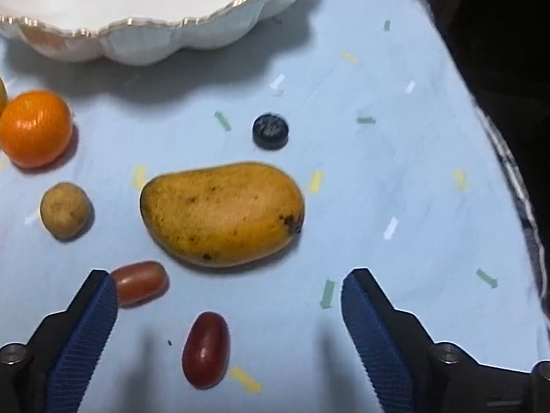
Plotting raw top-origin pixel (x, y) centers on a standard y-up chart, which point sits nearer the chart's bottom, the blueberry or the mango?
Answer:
the blueberry
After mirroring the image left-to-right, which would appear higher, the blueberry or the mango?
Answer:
the blueberry
